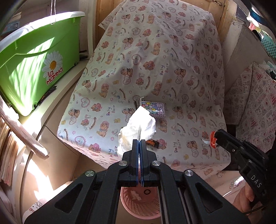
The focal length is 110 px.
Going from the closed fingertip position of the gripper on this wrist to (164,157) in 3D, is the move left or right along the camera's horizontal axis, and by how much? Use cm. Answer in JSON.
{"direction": "right", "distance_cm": 6.7}

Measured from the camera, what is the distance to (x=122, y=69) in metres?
0.293

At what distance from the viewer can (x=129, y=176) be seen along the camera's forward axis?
2.73 inches

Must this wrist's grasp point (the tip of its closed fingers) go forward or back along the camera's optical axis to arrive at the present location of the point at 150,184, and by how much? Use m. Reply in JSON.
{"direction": "back", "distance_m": 0.065}

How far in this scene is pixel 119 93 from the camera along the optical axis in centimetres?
33.1

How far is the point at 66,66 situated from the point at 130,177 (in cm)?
49.1

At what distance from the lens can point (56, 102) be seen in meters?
0.299

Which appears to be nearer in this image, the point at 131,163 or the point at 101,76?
the point at 131,163

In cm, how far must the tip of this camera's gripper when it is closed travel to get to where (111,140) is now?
14.2

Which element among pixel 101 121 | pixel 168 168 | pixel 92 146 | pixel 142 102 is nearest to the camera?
pixel 168 168

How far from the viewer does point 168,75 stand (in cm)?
29.7

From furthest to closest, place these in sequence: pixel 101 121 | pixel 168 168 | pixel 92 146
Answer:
pixel 101 121, pixel 92 146, pixel 168 168

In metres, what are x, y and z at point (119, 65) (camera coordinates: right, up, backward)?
(-0.051, 0.149, -0.289)

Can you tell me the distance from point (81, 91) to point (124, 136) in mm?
255

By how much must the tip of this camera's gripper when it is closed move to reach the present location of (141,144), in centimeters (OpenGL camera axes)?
(0.4, 0.3, 1.8)

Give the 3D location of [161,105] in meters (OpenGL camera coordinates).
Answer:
(0.074, 0.030, -0.312)

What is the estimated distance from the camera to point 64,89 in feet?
1.058

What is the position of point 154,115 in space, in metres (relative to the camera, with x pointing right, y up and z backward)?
(0.048, 0.000, -0.289)

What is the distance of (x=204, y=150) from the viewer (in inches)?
10.39

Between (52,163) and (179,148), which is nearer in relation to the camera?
(179,148)

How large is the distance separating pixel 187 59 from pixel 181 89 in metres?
0.107

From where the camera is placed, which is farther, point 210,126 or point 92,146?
point 210,126

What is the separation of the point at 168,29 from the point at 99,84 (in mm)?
299

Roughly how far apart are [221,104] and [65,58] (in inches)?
29.23

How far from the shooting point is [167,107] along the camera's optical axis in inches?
13.70

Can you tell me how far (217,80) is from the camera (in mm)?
365

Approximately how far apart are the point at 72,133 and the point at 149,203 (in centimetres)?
55.6
